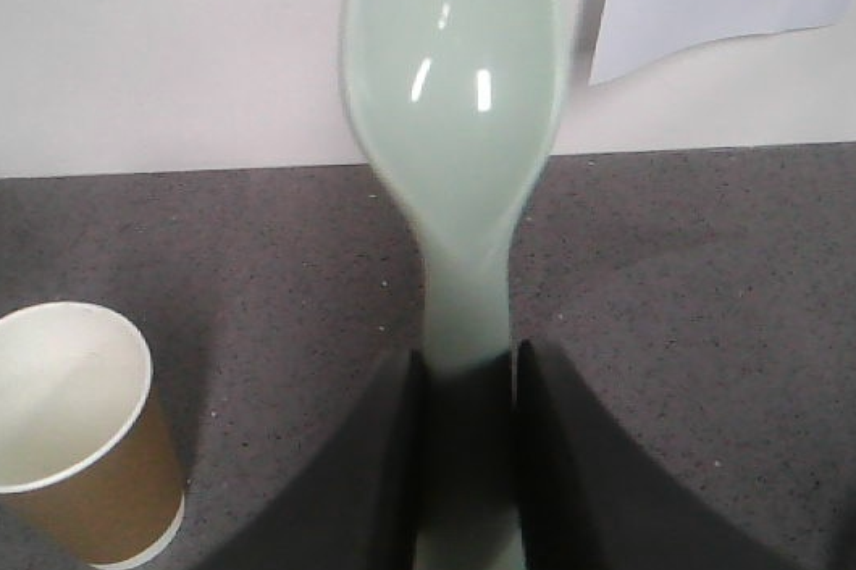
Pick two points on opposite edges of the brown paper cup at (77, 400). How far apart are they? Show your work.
Physical size ≈ 12.2 cm
Endpoints: (77, 302), (77, 556)
Size in the image = 556 - 302 = 254 px
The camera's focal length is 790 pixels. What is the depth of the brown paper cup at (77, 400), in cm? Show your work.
Distance = focal length * physical size / size in the image = 790 * 12.2 / 254 = 37.9 cm
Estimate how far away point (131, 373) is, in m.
0.363
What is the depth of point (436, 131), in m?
0.137
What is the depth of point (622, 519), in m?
0.074
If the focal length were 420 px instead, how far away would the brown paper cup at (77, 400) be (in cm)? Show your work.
Distance = focal length * physical size / size in the image = 420 * 12.2 / 254 = 20.2 cm
